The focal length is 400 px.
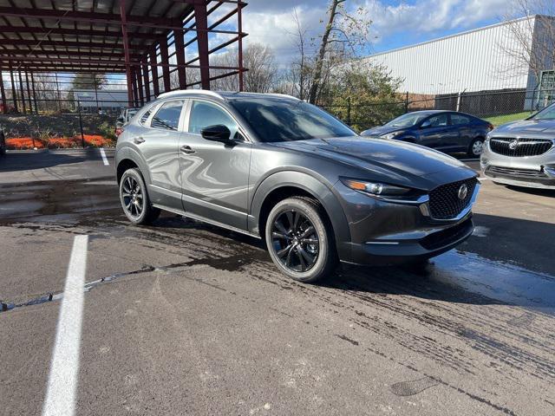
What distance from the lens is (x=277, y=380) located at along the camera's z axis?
233cm

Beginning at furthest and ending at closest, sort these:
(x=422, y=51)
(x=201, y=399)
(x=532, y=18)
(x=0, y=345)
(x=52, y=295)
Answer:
(x=422, y=51)
(x=532, y=18)
(x=52, y=295)
(x=0, y=345)
(x=201, y=399)

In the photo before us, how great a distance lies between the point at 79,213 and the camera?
625 cm

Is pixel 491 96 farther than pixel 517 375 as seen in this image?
Yes

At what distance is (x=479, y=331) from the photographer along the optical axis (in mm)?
2832

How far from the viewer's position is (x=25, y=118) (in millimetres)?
16797

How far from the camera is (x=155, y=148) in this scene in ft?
16.4

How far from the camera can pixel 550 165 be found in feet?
21.3

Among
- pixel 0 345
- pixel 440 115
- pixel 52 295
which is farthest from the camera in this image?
pixel 440 115

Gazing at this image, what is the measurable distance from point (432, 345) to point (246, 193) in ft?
6.89

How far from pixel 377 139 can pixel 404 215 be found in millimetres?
1492

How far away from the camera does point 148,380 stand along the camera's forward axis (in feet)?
7.57

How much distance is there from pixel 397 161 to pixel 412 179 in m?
0.33

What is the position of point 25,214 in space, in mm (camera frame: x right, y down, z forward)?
(-3862, 100, 6156)

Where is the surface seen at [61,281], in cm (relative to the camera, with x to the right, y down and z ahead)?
(-198, 67, 368)

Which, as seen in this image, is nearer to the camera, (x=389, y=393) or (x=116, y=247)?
(x=389, y=393)

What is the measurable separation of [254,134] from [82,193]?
5225mm

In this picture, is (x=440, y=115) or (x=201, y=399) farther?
(x=440, y=115)

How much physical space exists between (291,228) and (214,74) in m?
43.6

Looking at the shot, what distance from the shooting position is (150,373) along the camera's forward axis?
7.79 ft

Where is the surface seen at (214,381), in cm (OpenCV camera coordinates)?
(-36, 100, 231)

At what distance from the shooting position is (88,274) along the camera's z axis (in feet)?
12.6

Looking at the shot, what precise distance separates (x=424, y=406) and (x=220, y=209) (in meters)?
2.70
